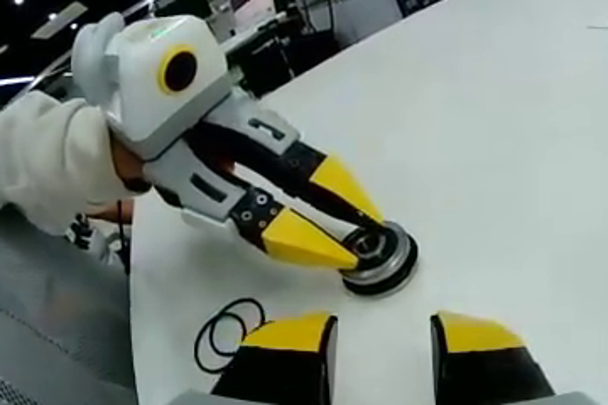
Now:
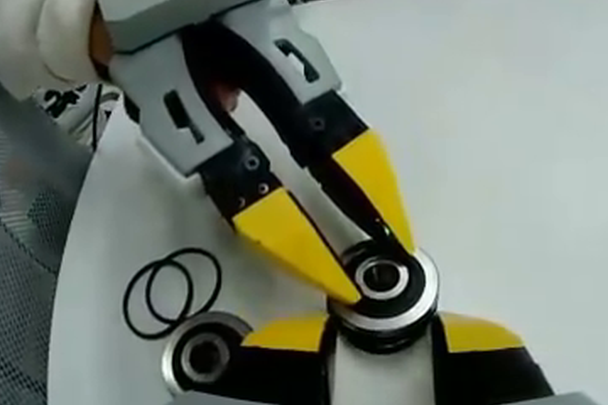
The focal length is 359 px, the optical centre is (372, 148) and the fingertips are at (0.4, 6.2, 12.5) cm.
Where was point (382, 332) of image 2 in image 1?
[376, 282]
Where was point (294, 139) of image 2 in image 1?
[282, 178]
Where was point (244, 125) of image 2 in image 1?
[248, 179]
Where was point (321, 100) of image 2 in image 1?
[291, 149]
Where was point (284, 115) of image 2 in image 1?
[270, 166]
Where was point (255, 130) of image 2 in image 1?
[256, 181]
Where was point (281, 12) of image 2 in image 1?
[243, 101]
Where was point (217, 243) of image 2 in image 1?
[254, 288]
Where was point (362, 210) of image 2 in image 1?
[343, 208]
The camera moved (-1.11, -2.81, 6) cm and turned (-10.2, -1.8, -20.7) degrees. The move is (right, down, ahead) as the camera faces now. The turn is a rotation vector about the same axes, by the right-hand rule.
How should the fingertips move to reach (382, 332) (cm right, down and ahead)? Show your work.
Match in image 1: (376, 282)
Lens distortion: too large to triangulate
Estimated depth: about 10.7 cm
Right of the camera: about 0.3 cm
Down from the camera: about 6.1 cm
Offset = (right, down, depth) - fingertips = (0.3, 6.1, 10.7) - (0.4, 6.2, 12.5) = (-0.1, -0.1, -1.8) cm
Between the fingers? yes
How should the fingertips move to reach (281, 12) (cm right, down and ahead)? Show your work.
Match in image 1: (243, 101)
Lens distortion: too large to triangulate
Estimated depth: about 13.7 cm
Right of the camera: about -3.8 cm
Down from the camera: about -5.6 cm
Offset = (right, down, depth) - fingertips = (-3.8, -5.6, 13.7) - (0.4, 6.2, 12.5) = (-4.2, -11.8, 1.2) cm
Between the fingers? no
